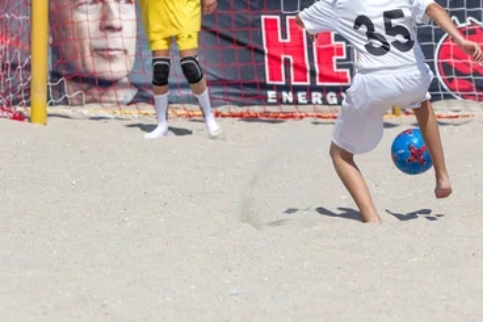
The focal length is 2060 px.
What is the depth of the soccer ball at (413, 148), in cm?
1064.8
